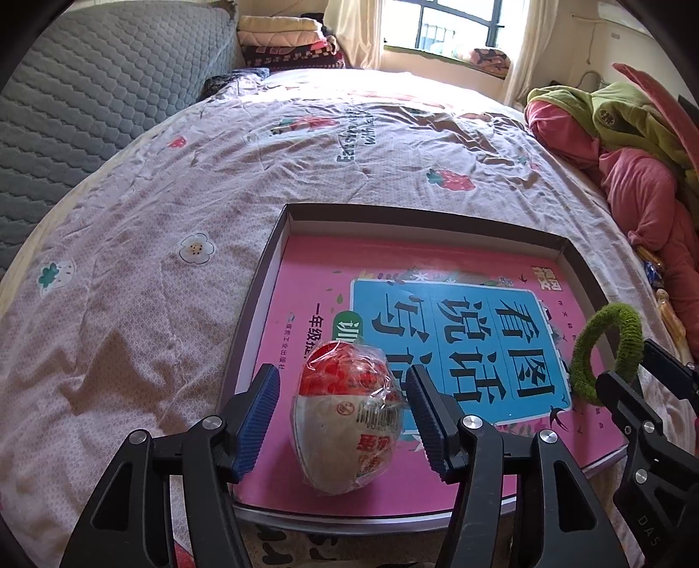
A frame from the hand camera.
From the viewpoint of this photo, pixel 424,524 is nine centimetres away.
The range from the camera to pixel 350,164 is thirty-two centimetres.
The distance between the lens and pixel 218,289 is nineteen centimetres.
By my estimate, pixel 281,218 is twenty-one centimetres from the camera.
Pixel 372,329 is at a depth of eighteen centimetres.
The camera's distance to pixel 510,245 comes out to twenty-three centimetres.
Pixel 344,81 is at a depth of seventy-three centimetres.
